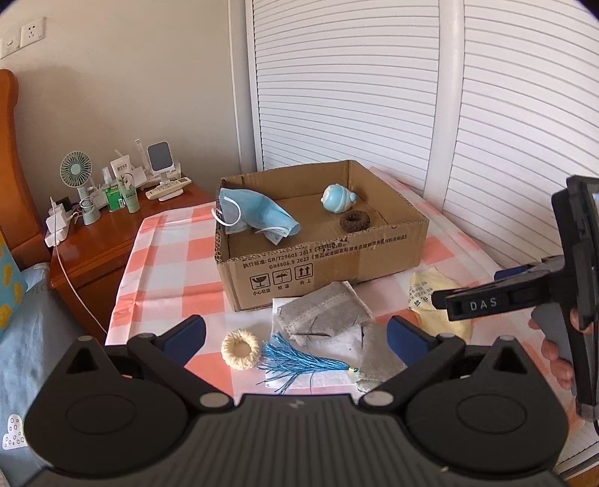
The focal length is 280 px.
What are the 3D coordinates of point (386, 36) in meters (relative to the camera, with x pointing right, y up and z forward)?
(0.200, 0.479, 0.462)

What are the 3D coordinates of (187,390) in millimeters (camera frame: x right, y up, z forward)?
(-28, -36, 62)

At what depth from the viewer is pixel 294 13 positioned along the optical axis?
610 mm

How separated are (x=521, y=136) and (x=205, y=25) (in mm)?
1028

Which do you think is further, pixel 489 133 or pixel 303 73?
pixel 303 73

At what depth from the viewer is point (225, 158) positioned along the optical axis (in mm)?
1074

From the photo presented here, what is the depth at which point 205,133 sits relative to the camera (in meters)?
0.967

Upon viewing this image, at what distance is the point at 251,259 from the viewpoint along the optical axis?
278mm

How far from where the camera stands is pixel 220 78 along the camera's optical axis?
2.892ft

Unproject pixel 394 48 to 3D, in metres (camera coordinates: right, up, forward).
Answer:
(0.216, 0.445, 0.465)

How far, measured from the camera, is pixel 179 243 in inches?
17.39

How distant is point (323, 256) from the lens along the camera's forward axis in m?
0.302

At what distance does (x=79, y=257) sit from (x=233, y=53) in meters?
0.872

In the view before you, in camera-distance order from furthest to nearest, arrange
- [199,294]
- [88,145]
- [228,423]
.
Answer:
1. [88,145]
2. [199,294]
3. [228,423]

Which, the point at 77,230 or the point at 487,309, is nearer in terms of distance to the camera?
the point at 487,309

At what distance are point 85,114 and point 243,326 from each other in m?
0.891

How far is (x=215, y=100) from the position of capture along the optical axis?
3.018 feet

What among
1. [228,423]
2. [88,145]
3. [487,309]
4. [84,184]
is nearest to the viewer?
[228,423]

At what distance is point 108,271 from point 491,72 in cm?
88.3

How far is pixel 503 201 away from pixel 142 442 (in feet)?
1.858

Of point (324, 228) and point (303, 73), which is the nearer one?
point (324, 228)

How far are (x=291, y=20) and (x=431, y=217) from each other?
71.1 cm

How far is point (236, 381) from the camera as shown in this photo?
0.252 metres
